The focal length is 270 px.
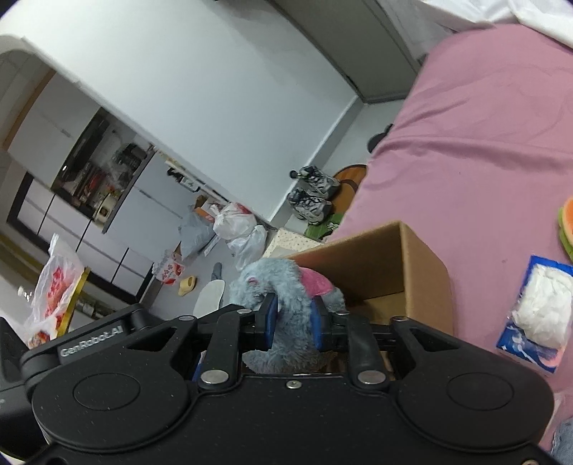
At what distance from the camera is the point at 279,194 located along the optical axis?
4.080ft

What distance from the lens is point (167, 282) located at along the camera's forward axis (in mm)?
1909

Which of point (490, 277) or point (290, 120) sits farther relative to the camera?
point (290, 120)

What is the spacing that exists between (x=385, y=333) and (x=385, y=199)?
0.22m

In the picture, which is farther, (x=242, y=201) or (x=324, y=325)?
(x=242, y=201)

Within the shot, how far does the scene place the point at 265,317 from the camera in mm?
102

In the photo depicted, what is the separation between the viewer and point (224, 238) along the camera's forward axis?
1.21 meters

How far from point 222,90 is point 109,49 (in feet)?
1.82

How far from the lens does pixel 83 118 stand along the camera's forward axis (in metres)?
1.52

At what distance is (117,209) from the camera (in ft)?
5.88

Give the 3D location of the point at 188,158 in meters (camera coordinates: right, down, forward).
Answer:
(-0.430, -0.318, 0.999)

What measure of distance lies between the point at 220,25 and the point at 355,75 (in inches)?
28.39

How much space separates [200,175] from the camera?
107.4cm

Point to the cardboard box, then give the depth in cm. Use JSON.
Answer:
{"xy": [390, 264], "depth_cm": 17.9}

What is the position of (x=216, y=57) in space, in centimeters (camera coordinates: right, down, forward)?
(-33.2, -76.9, 92.5)

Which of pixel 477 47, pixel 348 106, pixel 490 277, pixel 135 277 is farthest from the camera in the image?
pixel 135 277

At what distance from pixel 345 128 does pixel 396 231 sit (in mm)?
1316

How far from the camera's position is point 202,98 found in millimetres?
956
